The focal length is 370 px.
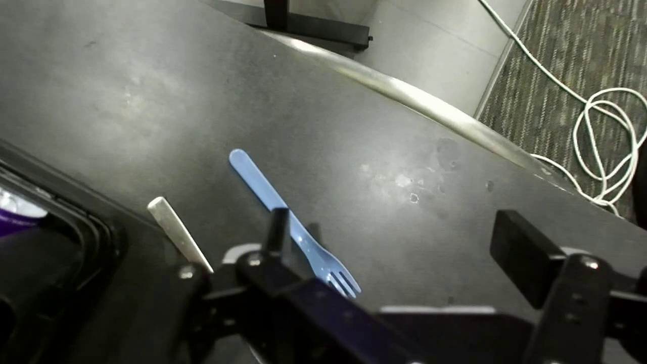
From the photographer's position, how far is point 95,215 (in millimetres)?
287

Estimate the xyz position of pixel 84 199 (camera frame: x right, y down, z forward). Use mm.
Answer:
(-216, 15, 336)

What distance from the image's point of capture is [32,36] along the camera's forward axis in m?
0.342

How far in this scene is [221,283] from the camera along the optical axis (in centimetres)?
11.0

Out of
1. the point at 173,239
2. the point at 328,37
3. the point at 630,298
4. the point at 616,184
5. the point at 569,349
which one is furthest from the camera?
the point at 616,184

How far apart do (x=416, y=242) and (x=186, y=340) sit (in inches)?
12.13

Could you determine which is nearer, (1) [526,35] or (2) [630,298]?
(2) [630,298]

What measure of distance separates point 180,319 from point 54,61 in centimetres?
36.2

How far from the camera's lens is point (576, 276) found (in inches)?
4.18

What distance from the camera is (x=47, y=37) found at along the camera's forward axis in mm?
343

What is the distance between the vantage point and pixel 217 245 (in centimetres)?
34.6

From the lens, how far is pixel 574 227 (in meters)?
0.380

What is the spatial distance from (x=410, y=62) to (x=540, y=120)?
1.673 feet

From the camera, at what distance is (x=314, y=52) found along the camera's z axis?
43.4 centimetres

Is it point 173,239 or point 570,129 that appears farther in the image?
point 570,129

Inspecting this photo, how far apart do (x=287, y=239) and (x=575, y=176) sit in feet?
4.880

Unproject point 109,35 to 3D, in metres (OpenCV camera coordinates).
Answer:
(-0.201, -0.138, 0.348)

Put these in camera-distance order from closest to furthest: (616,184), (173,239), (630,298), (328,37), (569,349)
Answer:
1. (569,349)
2. (630,298)
3. (173,239)
4. (328,37)
5. (616,184)

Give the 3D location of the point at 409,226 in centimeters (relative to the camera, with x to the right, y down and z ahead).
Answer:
(8.4, 4.4, 36.5)

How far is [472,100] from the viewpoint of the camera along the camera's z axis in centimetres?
127.8

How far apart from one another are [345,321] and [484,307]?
1.104 feet

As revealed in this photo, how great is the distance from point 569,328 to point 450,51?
1.357 m

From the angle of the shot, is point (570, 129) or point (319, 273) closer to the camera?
point (319, 273)
